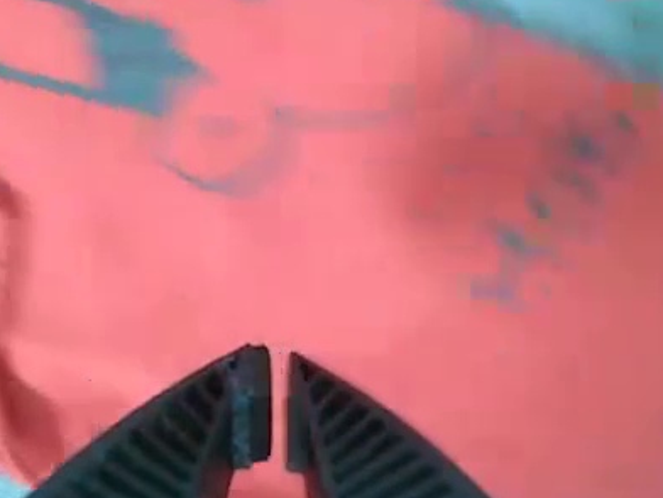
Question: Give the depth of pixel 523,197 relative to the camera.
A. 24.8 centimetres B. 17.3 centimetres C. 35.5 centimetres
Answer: B

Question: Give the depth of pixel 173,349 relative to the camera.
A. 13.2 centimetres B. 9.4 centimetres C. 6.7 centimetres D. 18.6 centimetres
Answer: D

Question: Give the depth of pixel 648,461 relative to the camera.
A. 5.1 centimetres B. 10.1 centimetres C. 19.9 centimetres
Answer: C

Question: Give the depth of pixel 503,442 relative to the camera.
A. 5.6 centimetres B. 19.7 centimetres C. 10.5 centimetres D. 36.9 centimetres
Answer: B

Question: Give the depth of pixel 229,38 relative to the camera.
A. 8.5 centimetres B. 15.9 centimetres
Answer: B

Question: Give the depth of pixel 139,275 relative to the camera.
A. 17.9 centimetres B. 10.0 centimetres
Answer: A

